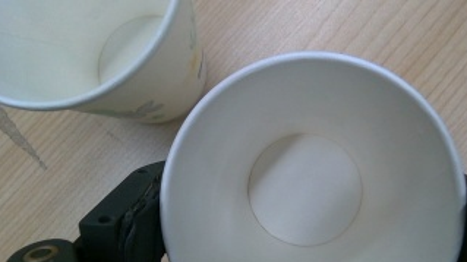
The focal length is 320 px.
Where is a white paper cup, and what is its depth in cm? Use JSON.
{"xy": [314, 186], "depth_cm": 14.4}
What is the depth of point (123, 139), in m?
0.159
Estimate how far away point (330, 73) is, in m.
0.085
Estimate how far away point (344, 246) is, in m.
0.119
